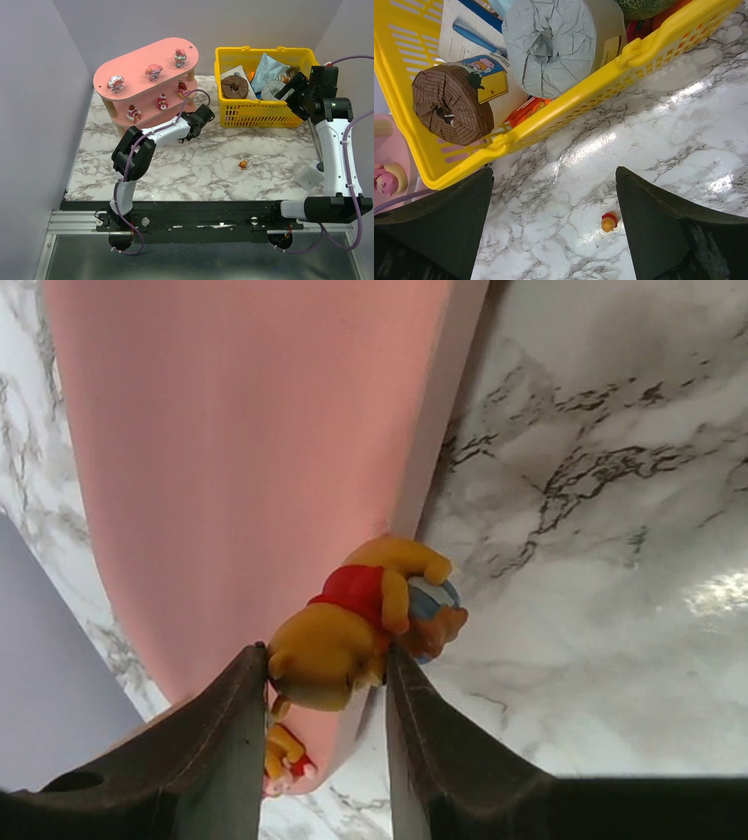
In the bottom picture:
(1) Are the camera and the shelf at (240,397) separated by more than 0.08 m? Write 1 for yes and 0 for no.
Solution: 1
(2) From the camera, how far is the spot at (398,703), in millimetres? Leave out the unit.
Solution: 108
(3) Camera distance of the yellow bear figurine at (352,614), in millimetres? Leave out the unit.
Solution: 140
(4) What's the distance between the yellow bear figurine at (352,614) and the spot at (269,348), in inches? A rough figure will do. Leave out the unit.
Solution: 3
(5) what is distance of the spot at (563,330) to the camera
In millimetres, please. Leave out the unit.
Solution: 147
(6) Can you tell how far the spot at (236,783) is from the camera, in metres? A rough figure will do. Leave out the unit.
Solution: 0.10
